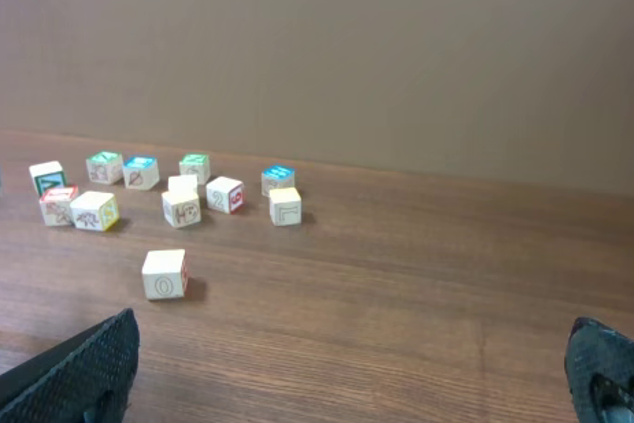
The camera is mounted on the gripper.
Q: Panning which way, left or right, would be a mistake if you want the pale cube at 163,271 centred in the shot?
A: Right
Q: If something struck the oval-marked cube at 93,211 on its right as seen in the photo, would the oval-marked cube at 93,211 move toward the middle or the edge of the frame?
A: The edge
